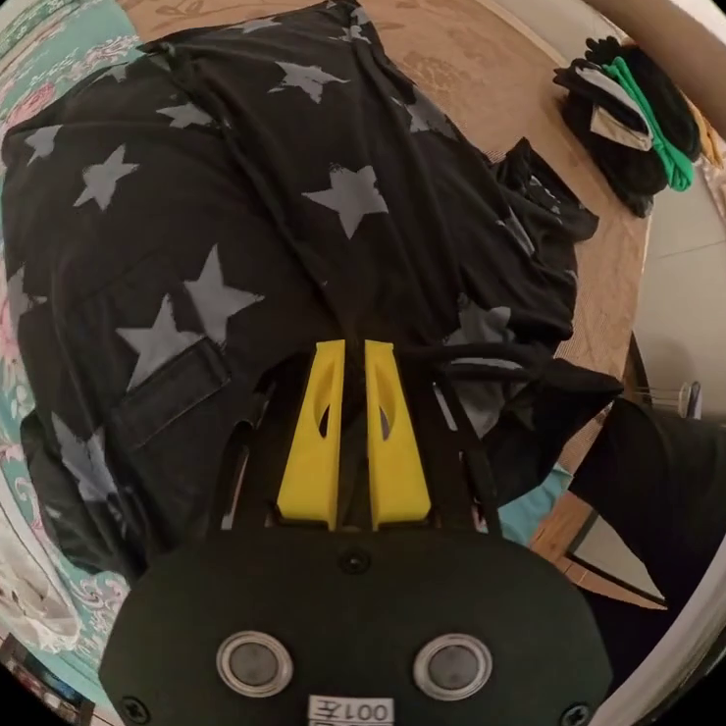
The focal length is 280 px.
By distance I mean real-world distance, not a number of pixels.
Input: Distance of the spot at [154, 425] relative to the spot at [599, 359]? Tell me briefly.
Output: Best guess: 0.502m.
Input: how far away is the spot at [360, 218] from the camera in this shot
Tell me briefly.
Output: It's roughly 0.222m from the lens.
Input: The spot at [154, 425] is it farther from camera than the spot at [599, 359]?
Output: no
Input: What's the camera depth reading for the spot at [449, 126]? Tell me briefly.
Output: About 0.234m from the camera.
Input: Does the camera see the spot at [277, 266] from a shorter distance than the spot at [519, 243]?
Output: yes
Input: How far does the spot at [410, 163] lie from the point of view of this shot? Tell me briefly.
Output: The camera is 0.228m from the spot at [410, 163].
